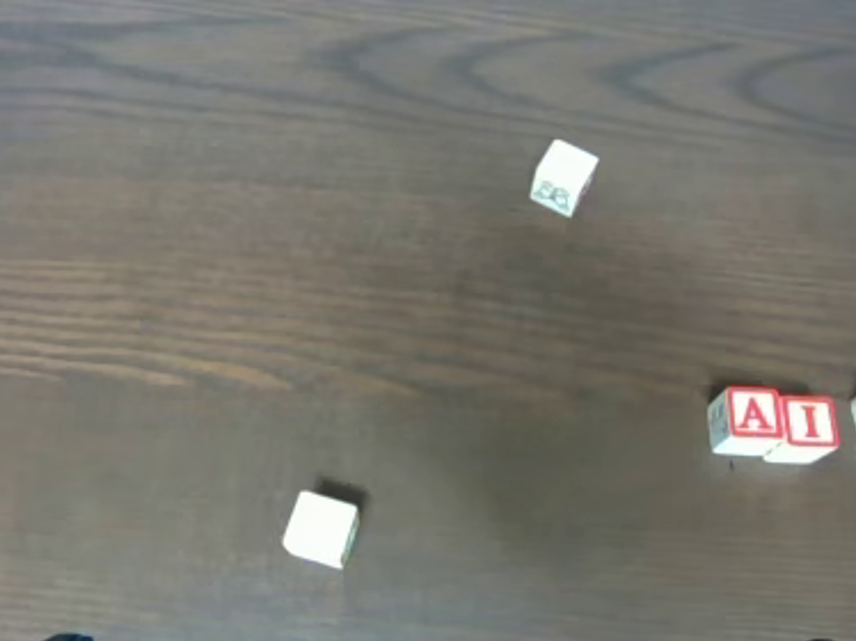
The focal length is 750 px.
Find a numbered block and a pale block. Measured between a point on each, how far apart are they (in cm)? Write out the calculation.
Numbered block: at (744, 424), depth: about 40.6 cm
Pale block: at (323, 518), depth: about 38.3 cm
Difference across the image: about 23.1 cm
Depth difference = 40.6 - 38.3 = 2.3 cm
Distance = sqrt(difference across the image^2 + depth difference^2) = sqrt(23.1^2 + 2.3^2) = 23.2 cm
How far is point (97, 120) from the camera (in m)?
0.502
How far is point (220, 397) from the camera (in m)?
0.435
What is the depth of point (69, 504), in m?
0.411
